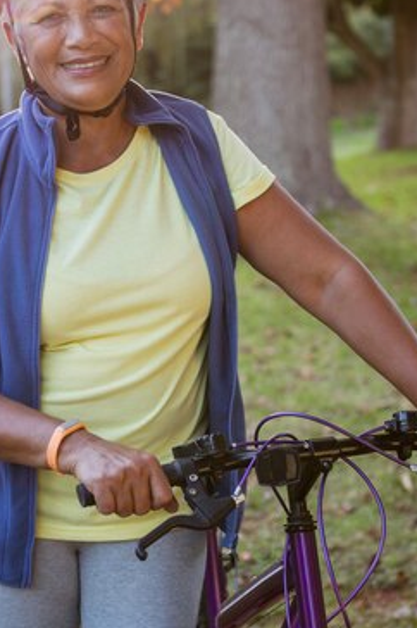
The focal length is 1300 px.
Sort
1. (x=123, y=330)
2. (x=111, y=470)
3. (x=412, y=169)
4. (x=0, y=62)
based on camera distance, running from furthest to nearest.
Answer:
(x=0, y=62) > (x=412, y=169) > (x=123, y=330) > (x=111, y=470)

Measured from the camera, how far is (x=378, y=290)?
2.88 metres

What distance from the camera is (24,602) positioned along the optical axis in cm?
266

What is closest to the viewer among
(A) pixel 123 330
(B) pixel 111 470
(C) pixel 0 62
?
(B) pixel 111 470

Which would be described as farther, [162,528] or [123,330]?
[123,330]

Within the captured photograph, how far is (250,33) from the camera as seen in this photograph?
43.7 feet

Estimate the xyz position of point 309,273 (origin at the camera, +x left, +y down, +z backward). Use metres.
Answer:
(-0.22, -0.09, -2.87)

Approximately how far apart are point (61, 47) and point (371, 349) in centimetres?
92

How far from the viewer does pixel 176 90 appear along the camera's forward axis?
148ft

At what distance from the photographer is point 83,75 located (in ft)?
8.69

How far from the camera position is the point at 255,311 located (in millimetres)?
11000

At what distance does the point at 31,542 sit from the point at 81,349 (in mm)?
402

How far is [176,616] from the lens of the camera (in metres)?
2.67

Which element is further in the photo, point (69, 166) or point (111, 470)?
point (69, 166)

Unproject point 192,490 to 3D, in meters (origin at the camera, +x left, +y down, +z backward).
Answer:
(0.03, 0.31, -2.25)

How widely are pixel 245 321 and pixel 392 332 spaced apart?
7.91 metres

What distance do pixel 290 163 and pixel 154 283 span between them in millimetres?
10968

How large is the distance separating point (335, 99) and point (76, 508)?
4943 cm

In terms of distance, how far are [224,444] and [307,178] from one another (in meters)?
11.5

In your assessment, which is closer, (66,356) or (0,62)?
(66,356)

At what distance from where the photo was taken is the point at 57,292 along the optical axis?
256 cm

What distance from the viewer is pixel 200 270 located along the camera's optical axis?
2655 mm

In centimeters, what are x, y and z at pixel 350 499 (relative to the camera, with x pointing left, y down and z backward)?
(-74, 96, -672)
